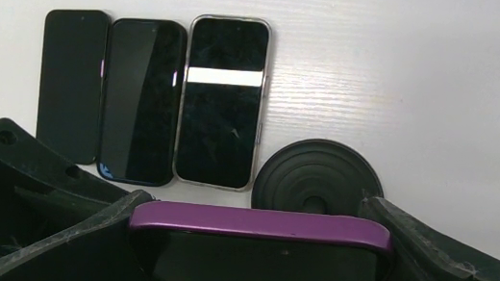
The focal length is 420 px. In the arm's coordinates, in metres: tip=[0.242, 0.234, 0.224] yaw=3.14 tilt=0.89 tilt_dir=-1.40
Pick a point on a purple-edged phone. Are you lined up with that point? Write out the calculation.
Purple-edged phone: at (267, 277)
Spot straight below the gripper: (259, 201)
Offset right in the picture ≈ 0.010 m
Offset up in the picture ≈ -0.017 m
Picture right, in the arm's axes = (cos(yaw), sin(yaw)) = (cos(3.14), sin(3.14)) = (-1.000, 0.002)
Picture up, in the arm's axes = (-sin(yaw), cos(yaw)) = (-0.002, -1.000)
Move = offset right × picture right + offset up × picture up = 0.010 × (-1.000, 0.002) + (-0.017) × (-0.002, -1.000) = (-0.010, 0.017) m
New position = tip + move = (0.242, 0.234) + (-0.010, 0.017) = (0.232, 0.251) m
Length of the move = √((-0.010)² + 0.017²) = 0.01972 m
Lined up (within 0.02 m)? 0.01972 < 0.02, so yes
